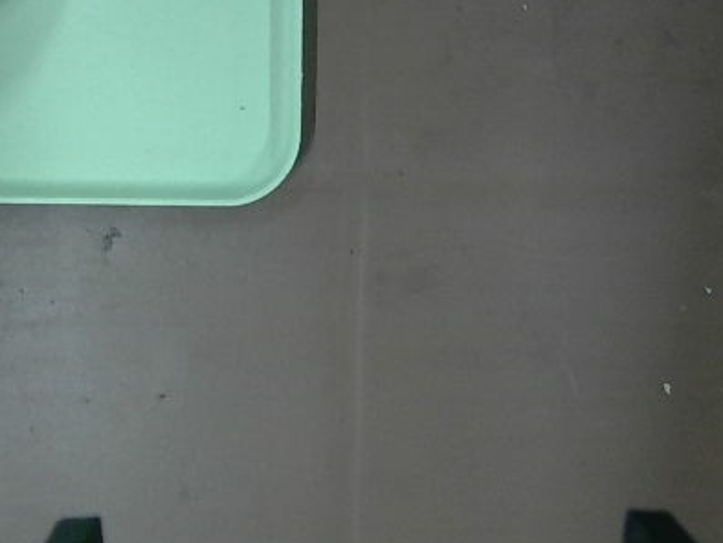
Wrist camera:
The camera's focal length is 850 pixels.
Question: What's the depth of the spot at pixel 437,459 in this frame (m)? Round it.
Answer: Approx. 0.43 m

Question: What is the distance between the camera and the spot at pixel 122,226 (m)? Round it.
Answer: Approx. 0.39 m

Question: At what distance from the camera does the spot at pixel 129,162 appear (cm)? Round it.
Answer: Approx. 39 cm

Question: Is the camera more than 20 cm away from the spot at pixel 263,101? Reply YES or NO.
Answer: YES

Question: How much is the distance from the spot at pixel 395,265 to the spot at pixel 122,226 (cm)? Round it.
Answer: Approx. 13 cm

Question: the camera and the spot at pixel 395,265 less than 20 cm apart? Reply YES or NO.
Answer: NO

